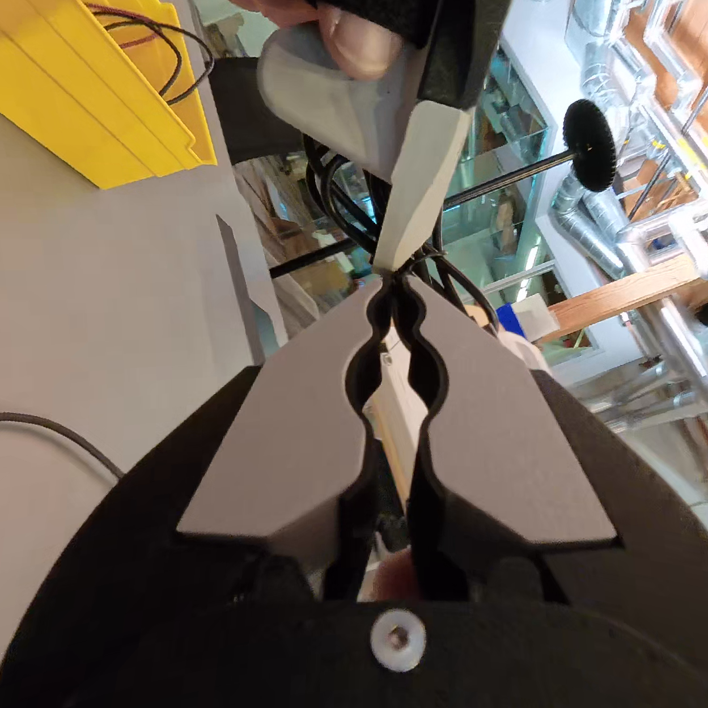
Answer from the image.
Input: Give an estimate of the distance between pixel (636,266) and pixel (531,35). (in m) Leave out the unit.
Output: 2.027
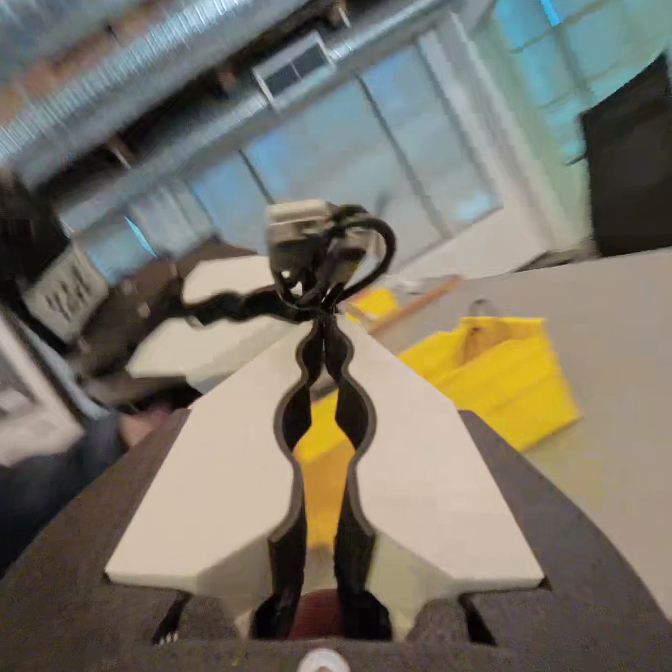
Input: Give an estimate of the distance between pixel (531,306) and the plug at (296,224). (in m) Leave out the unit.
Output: 0.911
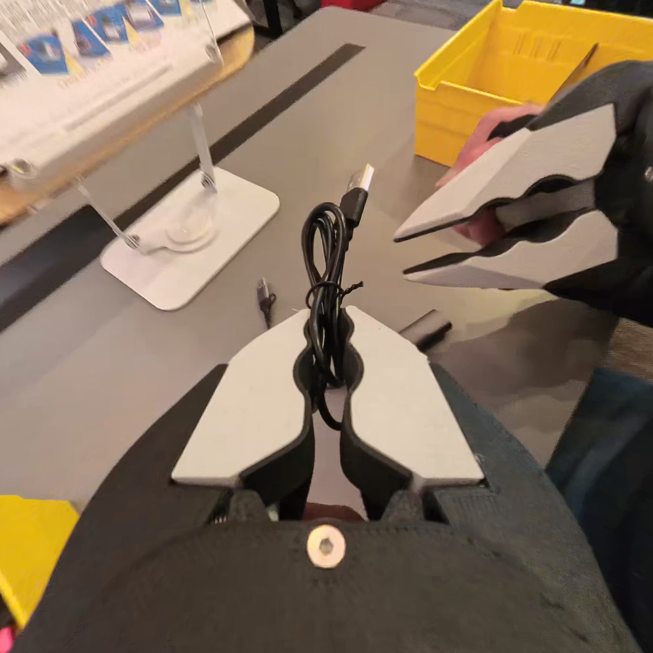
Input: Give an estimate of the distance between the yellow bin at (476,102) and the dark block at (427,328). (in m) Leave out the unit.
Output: 0.262
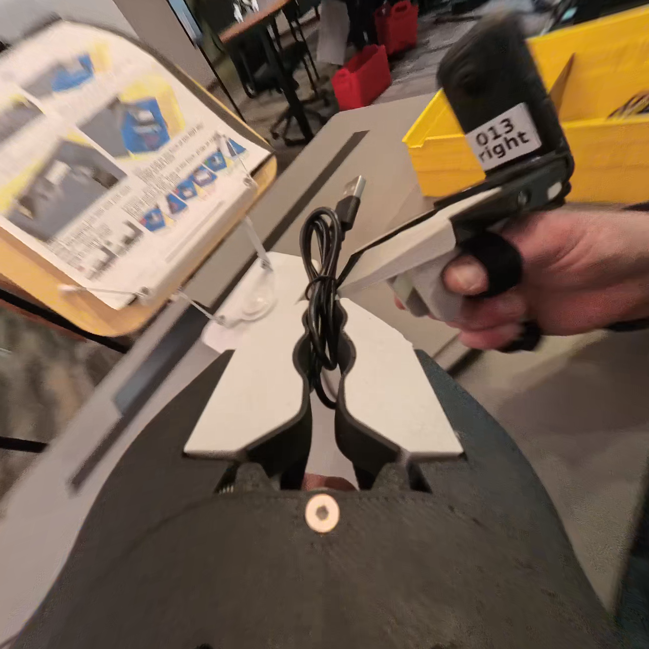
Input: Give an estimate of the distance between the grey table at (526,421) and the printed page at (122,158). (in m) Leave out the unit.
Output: 0.537
